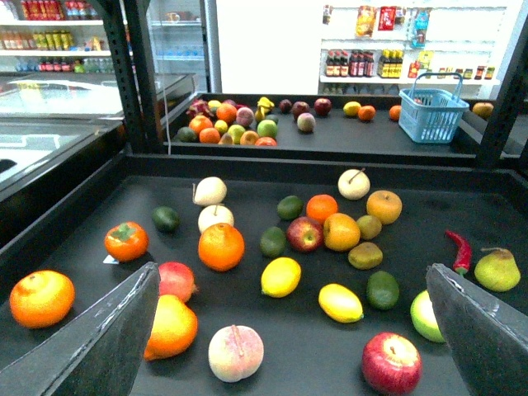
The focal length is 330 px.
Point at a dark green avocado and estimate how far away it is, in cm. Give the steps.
Pixel: (382, 289)
Edge pixels: (383, 271), (383, 309)
Size in the image = 309 - 271 = 38 px
Actual size ~ 7.3 cm
Distance from the camera = focal length * actual size / size in the image = 330 * 7.3 / 38 = 63.4 cm
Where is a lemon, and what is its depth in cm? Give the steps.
Pixel: (340, 302)
Edge pixels: (323, 287), (357, 321)
Size in the image = sqrt((357 - 323)**2 + (321 - 287)**2) = 48 px
Actual size ~ 8.3 cm
Distance from the camera = focal length * actual size / size in the image = 330 * 8.3 / 48 = 57.1 cm
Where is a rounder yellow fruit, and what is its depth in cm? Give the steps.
Pixel: (281, 277)
Edge pixels: (274, 297), (287, 257)
Size in the image = sqrt((287 - 274)**2 + (297 - 257)**2) = 42 px
Actual size ~ 8.1 cm
Distance from the camera = focal length * actual size / size in the image = 330 * 8.1 / 42 = 63.6 cm
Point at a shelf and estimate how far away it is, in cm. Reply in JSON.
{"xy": [495, 206], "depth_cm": 89.9}
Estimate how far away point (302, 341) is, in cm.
55.0
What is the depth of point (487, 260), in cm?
64.8
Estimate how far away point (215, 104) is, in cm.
165.3
